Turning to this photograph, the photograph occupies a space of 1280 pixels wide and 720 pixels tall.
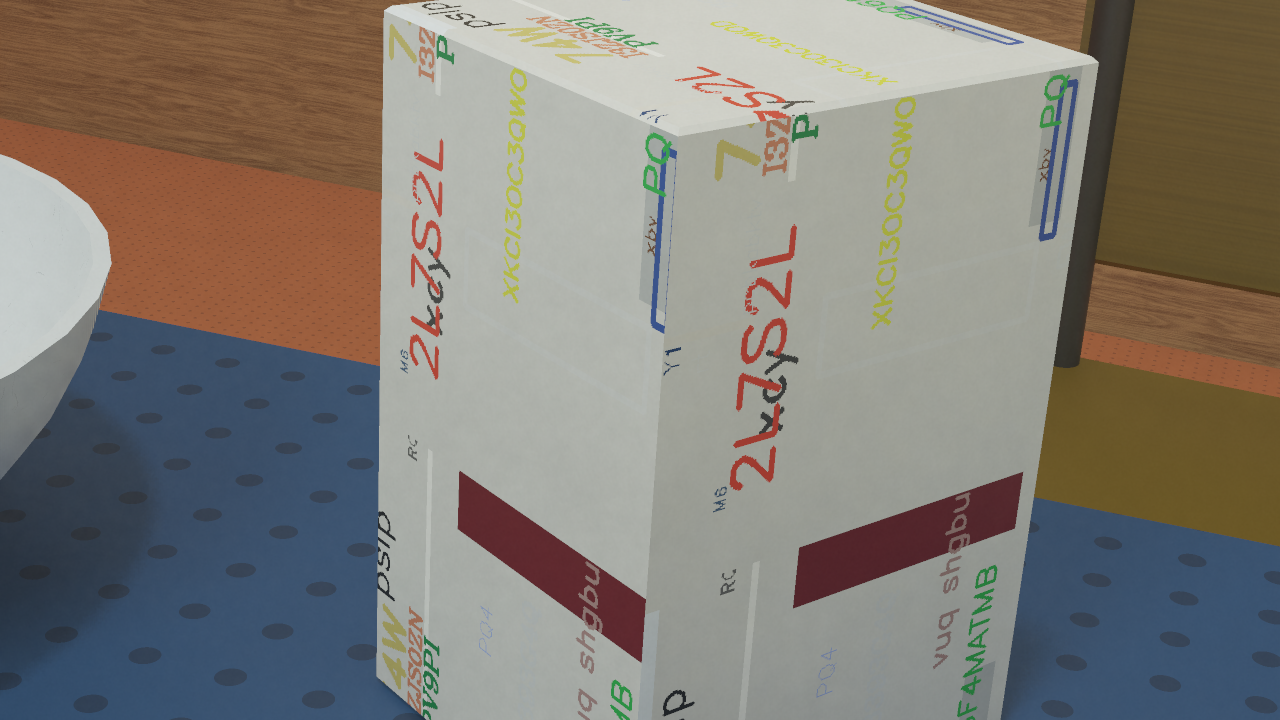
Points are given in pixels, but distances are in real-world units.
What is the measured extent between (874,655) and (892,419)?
0.039m

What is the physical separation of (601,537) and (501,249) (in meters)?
0.041

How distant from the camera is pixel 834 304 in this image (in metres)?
0.275

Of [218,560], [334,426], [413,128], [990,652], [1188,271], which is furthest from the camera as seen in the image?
[1188,271]

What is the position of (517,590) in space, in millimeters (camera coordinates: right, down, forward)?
(-17, 33, 297)

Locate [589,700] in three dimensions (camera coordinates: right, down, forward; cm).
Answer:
(-0.7, 4.7, 28.8)

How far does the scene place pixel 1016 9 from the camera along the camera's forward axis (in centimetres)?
278.9

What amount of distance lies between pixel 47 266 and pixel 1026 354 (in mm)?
184

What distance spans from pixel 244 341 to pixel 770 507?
0.692 ft

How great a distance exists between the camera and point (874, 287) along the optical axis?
0.278 m

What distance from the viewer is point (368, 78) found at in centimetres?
320.8

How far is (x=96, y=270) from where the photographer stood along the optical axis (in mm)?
349

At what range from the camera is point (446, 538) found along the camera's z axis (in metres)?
0.310

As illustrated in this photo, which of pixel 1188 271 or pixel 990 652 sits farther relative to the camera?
pixel 1188 271

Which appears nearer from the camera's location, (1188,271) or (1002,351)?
(1002,351)

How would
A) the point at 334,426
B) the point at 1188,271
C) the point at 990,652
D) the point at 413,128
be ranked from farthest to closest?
the point at 1188,271 → the point at 334,426 → the point at 990,652 → the point at 413,128

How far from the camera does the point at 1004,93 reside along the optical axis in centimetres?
28.1

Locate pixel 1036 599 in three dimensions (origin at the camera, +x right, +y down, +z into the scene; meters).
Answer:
(0.072, 0.043, 0.376)

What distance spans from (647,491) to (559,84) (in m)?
0.053

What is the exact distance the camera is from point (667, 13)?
29.9 centimetres

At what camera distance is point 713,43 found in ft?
0.936

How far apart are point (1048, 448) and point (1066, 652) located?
1.110m

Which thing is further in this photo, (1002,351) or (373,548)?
(373,548)
